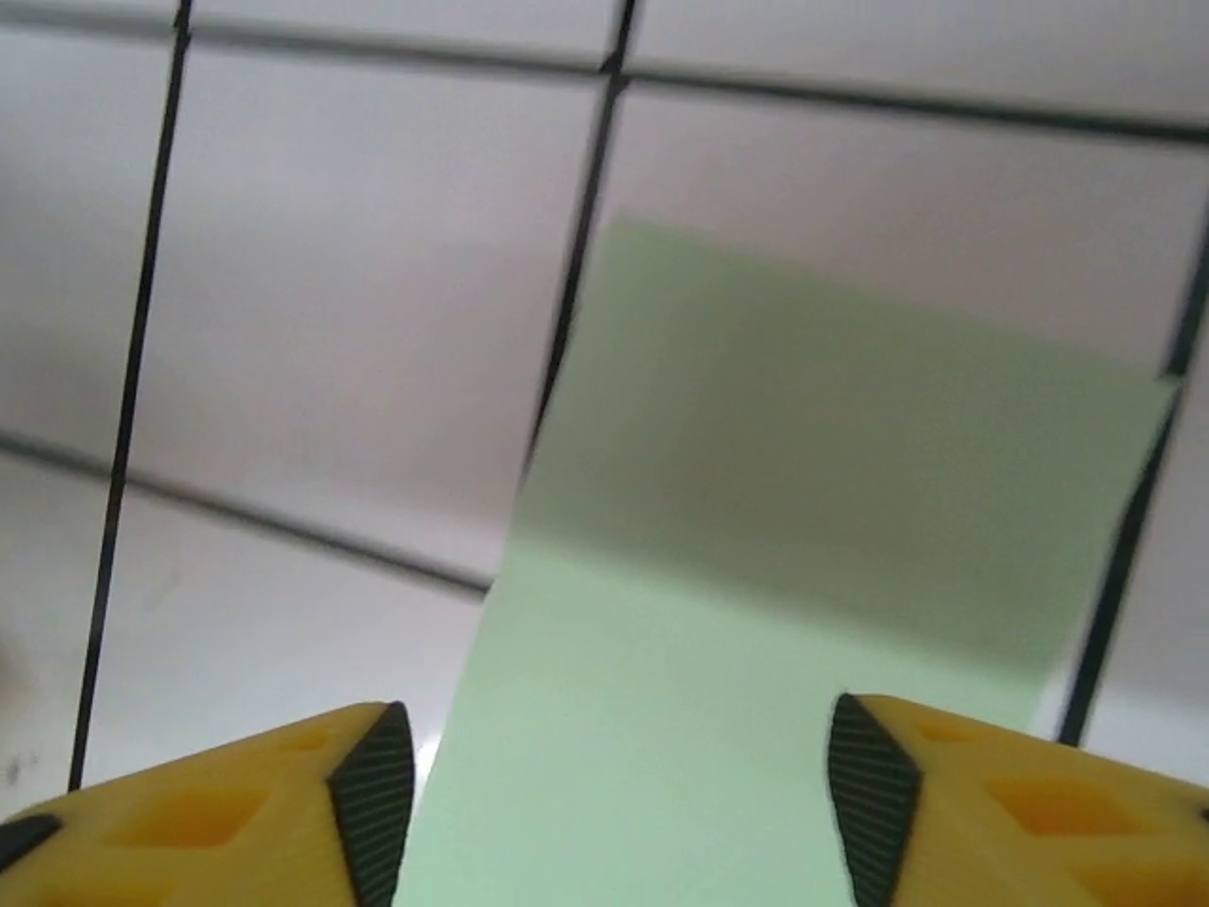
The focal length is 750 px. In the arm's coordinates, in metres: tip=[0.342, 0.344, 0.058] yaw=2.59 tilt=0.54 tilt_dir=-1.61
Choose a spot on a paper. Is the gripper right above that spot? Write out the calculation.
Paper: pixel (807, 490)
Going straight down, the gripper lands at: (688, 649)
Gap right in the picture: about 0.021 m
Gap up in the picture: about 0.029 m
Picture right, in the arm's axes = (cos(yaw), sin(yaw)) = (cos(2.59), sin(2.59)) = (-0.852, 0.524)
Picture up, in the arm's axes = (-sin(yaw), cos(yaw)) = (-0.524, -0.852)
Move = gap right * picture right + gap up * picture up = 0.021 * (-0.852, 0.524) + 0.029 * (-0.524, -0.852) = (-0.033, -0.014) m
New position = tip + move = (0.342, 0.344) + (-0.033, -0.014) = (0.309, 0.330) m
Distance to move = sqrt((-0.033)^2 + (-0.014)^2) = 0.036 m
Lined up (within 0.02 m)? 0.036 >= 0.02, so no
